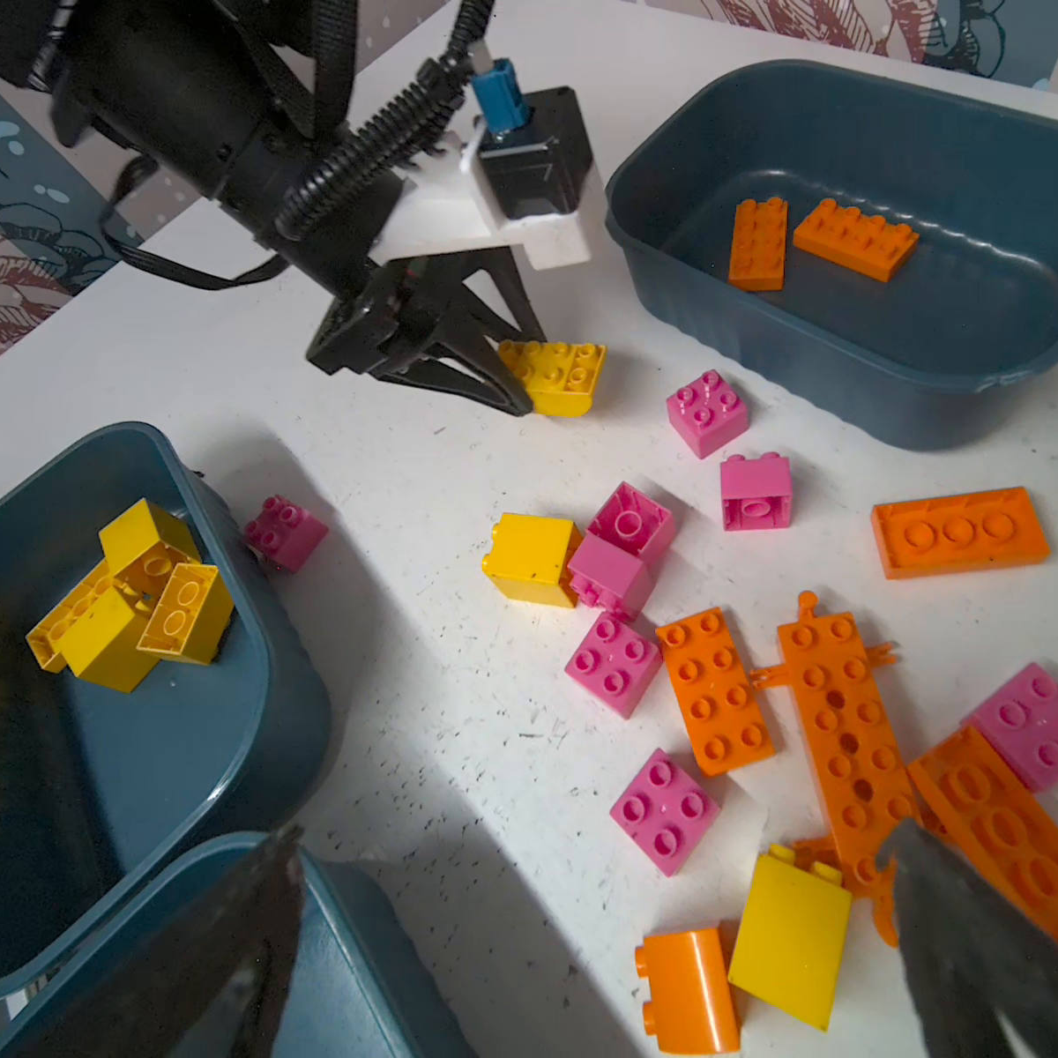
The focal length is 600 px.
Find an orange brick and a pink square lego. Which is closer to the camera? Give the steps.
Orange brick: at (981, 531), depth ≈ 25.9 cm
Pink square lego: at (1034, 721), depth ≈ 22.0 cm
Compare the depths: 22.0 < 25.9
Answer: pink square lego
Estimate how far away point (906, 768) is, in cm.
22.5
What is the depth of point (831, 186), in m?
0.379
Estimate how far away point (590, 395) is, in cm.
30.7
